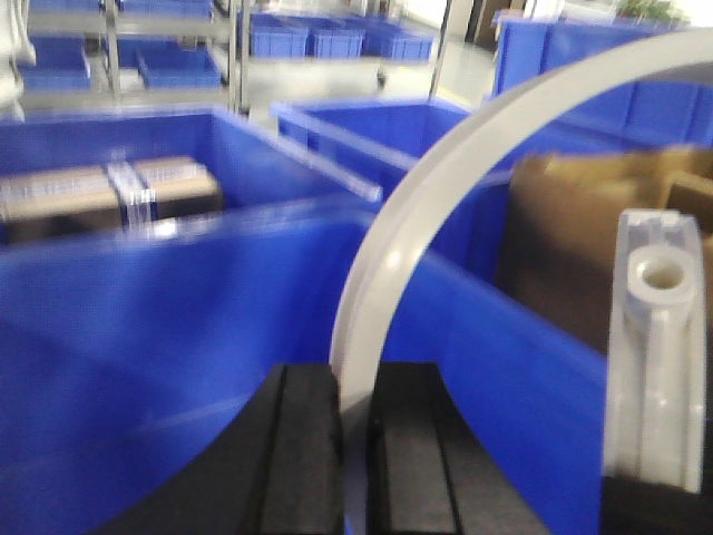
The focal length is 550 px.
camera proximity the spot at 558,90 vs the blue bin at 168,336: the spot at 558,90
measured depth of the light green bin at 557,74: can't see any light green bin
